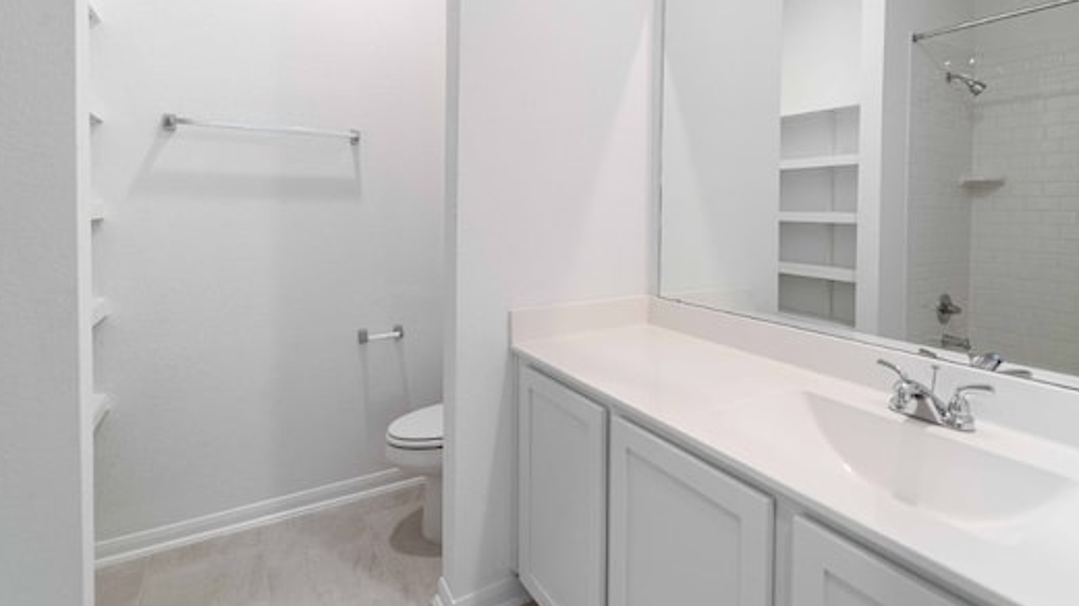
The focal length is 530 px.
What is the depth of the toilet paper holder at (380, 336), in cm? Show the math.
Edges: (357, 337), (405, 332)
Physical size ≈ 20.4 cm
Apparent size = sqrt((405 - 357)^2 + (337 - 332)^2) = 48 px
Distance from the camera = focal length * physical size / apparent size = 530 * 20.4 / 48 = 225.2 cm
